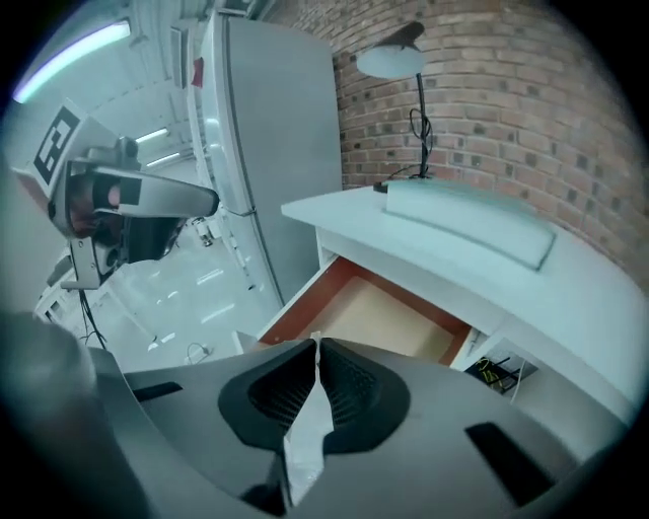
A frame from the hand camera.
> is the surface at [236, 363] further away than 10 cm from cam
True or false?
False.
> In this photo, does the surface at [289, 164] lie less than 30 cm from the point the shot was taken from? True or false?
False.
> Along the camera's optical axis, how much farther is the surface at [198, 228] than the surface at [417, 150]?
Approximately 141.8 cm.
